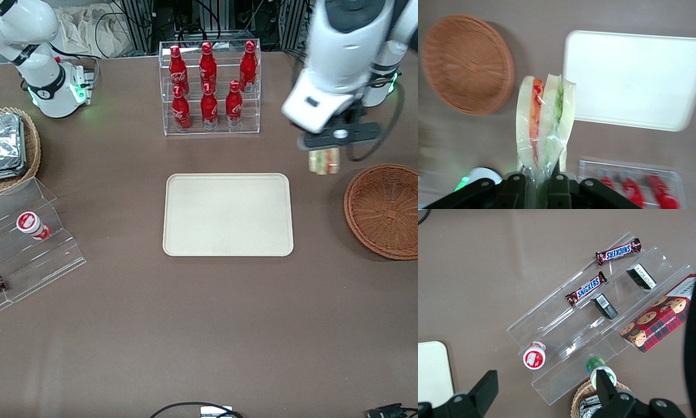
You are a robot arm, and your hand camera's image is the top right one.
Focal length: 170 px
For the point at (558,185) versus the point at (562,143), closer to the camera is the point at (558,185).
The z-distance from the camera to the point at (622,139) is 57.1 cm.
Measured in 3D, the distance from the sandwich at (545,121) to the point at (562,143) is 2.2 cm.
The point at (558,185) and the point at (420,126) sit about 78.6 cm from each other.
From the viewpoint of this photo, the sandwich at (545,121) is 13.8 cm away.
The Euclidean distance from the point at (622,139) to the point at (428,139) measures 74.0 cm.
